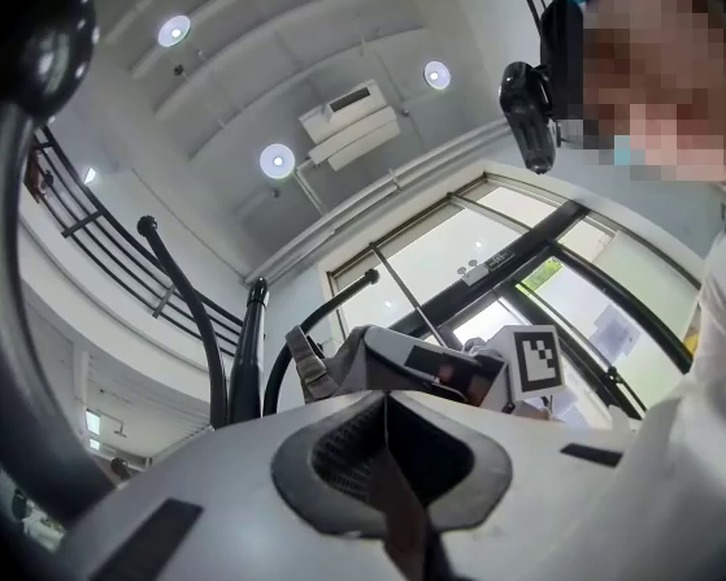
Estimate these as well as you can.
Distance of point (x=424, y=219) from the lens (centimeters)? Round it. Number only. 324
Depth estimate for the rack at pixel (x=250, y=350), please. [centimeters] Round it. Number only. 19
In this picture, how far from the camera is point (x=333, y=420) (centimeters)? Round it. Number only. 8
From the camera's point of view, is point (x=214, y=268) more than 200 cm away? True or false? true
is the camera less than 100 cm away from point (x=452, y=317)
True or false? false
